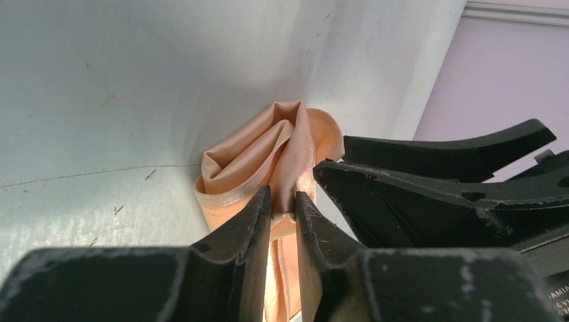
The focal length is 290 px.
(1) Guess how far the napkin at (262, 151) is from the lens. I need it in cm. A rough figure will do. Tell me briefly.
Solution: Estimated at 16 centimetres.
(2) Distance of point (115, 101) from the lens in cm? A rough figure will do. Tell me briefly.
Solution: Maybe 10 centimetres.
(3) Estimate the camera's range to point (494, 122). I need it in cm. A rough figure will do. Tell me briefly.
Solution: About 70 centimetres.
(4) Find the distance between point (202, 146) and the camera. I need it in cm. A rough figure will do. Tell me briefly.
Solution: It's about 15 centimetres away.
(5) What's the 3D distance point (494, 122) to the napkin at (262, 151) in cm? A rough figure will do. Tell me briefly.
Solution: Estimated: 76 centimetres.
